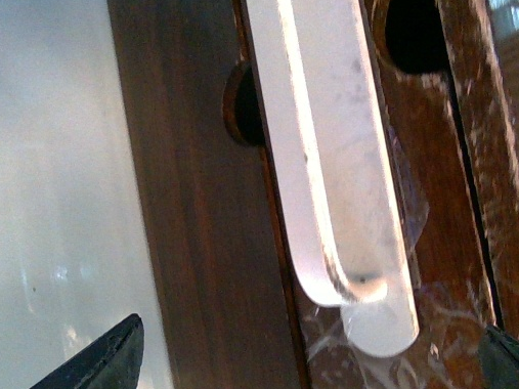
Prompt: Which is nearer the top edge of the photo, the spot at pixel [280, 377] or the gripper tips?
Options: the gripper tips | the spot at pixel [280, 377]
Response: the gripper tips

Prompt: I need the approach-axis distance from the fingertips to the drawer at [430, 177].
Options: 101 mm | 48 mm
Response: 48 mm

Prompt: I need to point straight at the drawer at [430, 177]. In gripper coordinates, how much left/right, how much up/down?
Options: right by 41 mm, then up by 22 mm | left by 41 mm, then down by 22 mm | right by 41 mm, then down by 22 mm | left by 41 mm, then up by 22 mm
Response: right by 41 mm, then up by 22 mm

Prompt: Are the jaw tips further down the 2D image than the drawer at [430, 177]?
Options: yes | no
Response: yes

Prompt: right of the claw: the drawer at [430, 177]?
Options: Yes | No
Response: Yes

